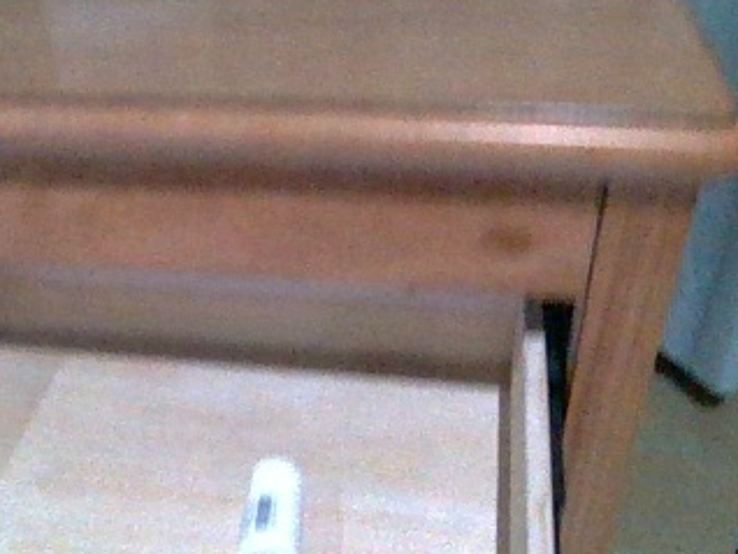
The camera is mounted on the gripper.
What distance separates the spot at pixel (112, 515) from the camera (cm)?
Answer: around 48.0 cm
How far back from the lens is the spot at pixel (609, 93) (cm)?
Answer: around 43.0 cm
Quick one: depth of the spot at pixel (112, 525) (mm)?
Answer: around 475 mm
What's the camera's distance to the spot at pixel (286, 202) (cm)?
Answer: around 44.0 cm
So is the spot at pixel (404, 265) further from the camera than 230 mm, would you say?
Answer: yes
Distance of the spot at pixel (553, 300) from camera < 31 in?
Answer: yes
